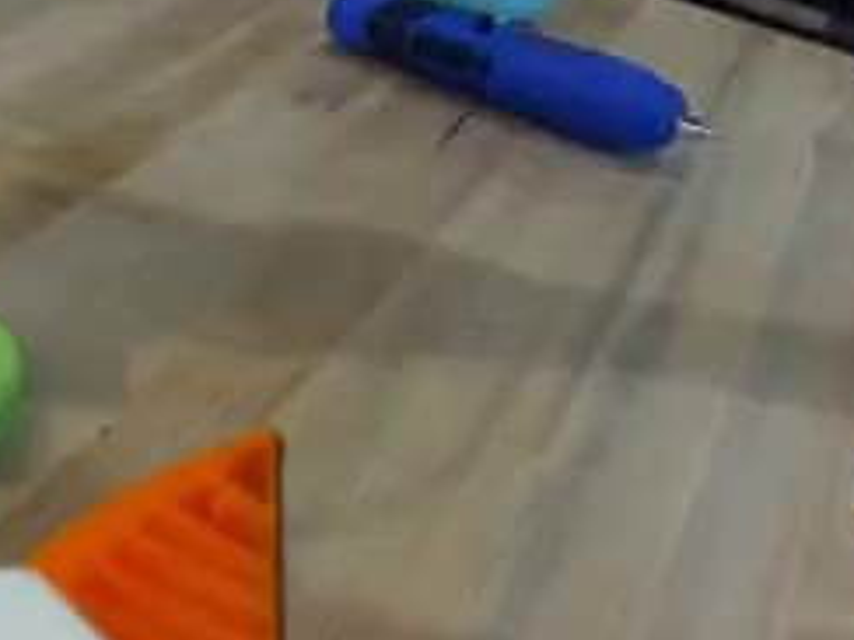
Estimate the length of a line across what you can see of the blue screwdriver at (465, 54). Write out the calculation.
True size ≈ 22.7 cm
Edges: (331, 10), (710, 136)
Apparent size = √((710 − 331)² + (136 − 10)²) = 399 px
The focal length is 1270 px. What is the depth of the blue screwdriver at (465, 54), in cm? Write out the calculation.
Distance = focal length × true size / apparent size = 1270 × 22.7 / 399 = 72.3 cm
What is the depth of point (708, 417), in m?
0.504
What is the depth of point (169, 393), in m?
0.460
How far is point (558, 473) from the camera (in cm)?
46.0
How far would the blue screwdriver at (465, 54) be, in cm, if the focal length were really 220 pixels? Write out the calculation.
Distance = focal length × true size / apparent size = 220 × 22.7 / 399 = 12.5 cm
